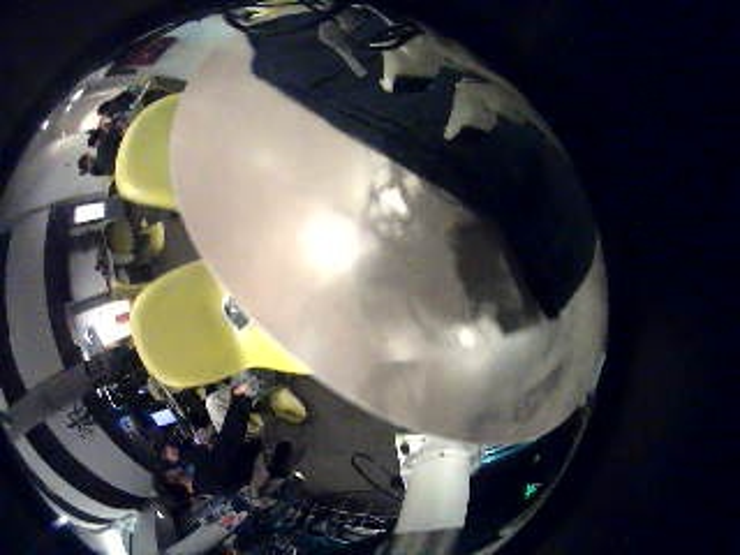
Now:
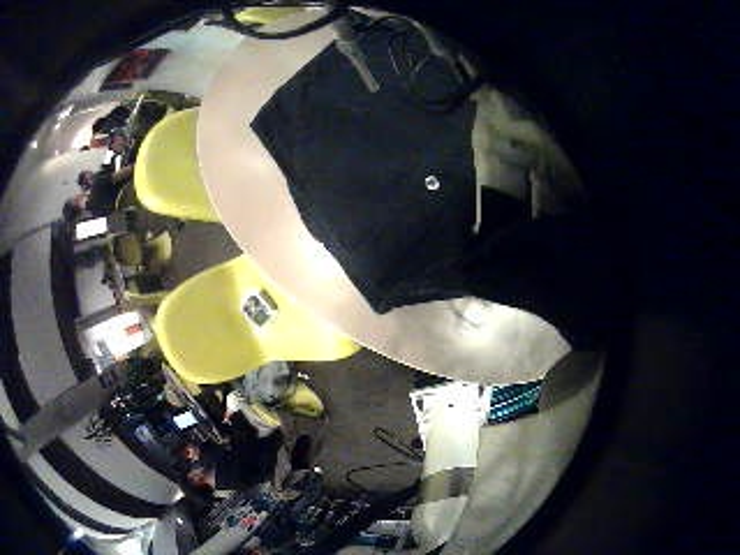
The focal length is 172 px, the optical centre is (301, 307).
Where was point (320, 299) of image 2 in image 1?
[281, 323]
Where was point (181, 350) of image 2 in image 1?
[155, 350]
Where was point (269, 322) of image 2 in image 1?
[247, 327]
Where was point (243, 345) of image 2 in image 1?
[222, 349]
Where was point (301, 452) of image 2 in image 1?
[281, 459]
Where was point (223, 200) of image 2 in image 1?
[184, 186]
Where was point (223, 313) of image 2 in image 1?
[202, 313]
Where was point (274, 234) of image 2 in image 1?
[228, 229]
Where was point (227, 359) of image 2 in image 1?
[203, 363]
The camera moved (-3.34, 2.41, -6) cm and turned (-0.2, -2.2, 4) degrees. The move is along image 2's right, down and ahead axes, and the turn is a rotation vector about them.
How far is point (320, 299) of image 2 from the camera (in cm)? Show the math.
Same point in image 1: (281, 323)
Lens distortion: small
Without the rotation = (281, 323) rotated by (0.2, 2.2, -4) degrees = (289, 323)
Disparity in x = 289 - 320 = -31 px
Pixels from centre = 289 - 301 = -12 px
Depth = (focal length × move right - pixels from centre × move ahead) / disparity = (172 × (-3.34) - (-12) × (-6)) / (-31) = (-574.48 - 72) / (-31) = -646.48 / (-31) = 20.9 cm
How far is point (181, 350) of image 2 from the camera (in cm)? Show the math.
Same point in image 1: (155, 350)
Lens distortion: too large to triangulate
Estimated depth ≈ 56.8 cm
